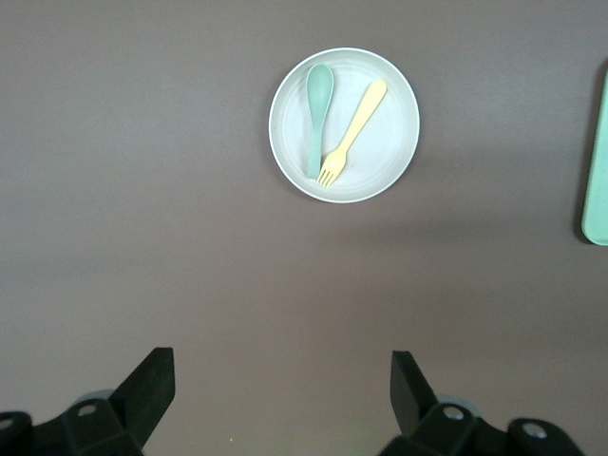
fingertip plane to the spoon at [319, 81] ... 0.336m
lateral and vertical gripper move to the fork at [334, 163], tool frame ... 0.048m right, 0.126m up
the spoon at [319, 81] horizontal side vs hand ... Right
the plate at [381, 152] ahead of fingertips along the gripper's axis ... 0.362m
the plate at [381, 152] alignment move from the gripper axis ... 0.113m right, 0.142m up
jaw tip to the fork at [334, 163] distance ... 0.383m
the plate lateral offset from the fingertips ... 0.113m right
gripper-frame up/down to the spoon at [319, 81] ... 0.230m up
